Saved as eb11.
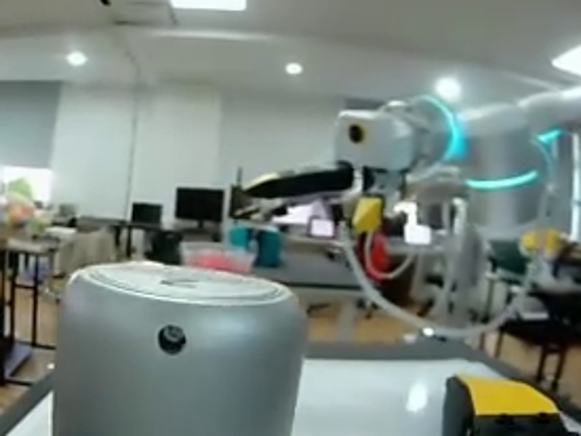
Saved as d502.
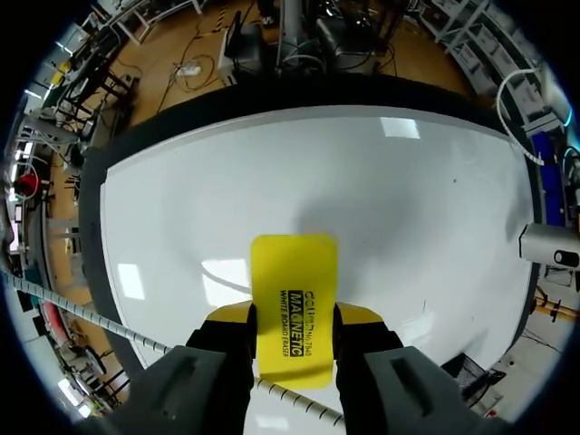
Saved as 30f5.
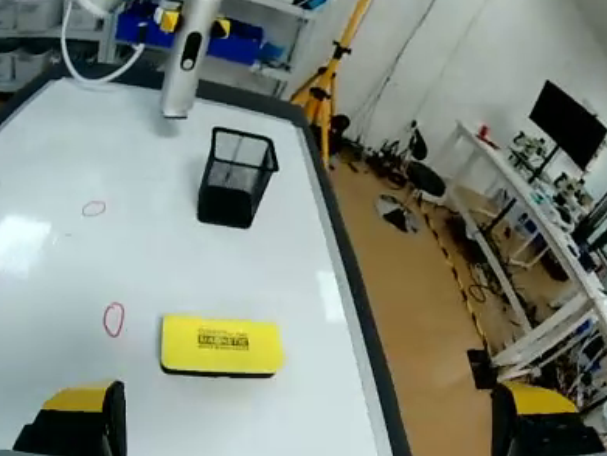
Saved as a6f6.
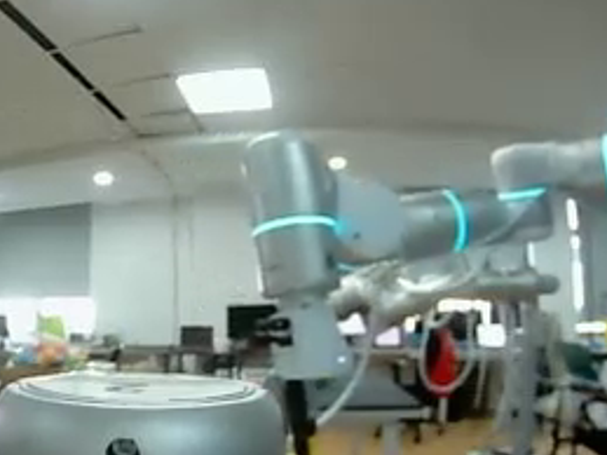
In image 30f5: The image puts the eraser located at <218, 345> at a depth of 0.9 feet.
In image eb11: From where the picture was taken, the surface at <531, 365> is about 9.0 feet away.
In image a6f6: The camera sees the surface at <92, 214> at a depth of 17.6 feet.
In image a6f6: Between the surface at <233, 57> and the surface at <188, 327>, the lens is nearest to the surface at <233, 57>.
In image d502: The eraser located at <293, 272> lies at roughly 0.3 feet from the camera.
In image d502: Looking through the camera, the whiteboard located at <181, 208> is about 0.6 feet away.
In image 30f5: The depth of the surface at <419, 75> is 7.9 feet.
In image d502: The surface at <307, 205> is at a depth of 0.6 feet.
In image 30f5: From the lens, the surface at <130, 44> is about 4.9 feet away.
